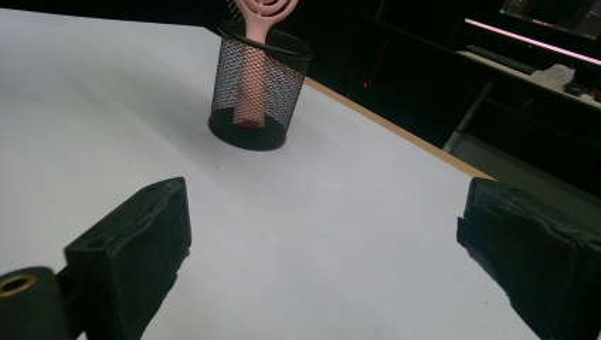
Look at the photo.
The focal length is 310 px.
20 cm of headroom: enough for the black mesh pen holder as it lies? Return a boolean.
true
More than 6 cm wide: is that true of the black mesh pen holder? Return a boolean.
true
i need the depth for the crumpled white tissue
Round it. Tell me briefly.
The depth is 101 cm.
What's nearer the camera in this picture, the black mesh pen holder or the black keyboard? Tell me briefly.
The nearer one is the black mesh pen holder.
